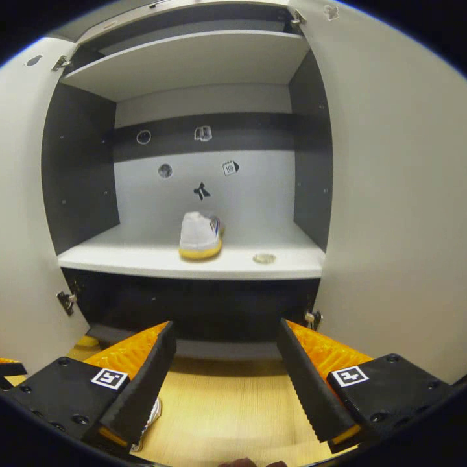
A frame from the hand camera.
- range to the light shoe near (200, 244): 0.26m
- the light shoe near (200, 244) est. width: 0.05m
